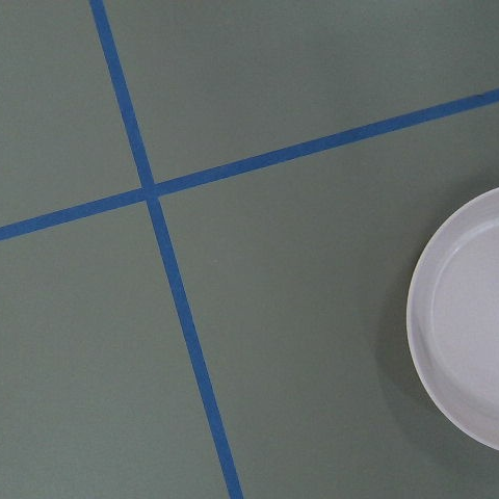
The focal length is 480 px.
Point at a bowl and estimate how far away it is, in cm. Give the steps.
Position in the image: (489, 296)
Opposite edges: (487, 192), (487, 445)
Apparent span = 445 - 192 = 253 px
Real span: about 18.6 cm
Distance = focal length * real span / apparent span = 480 * 18.6 / 253 = 35.3 cm
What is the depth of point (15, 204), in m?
0.374
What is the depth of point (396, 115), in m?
0.380
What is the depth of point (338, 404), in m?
0.376
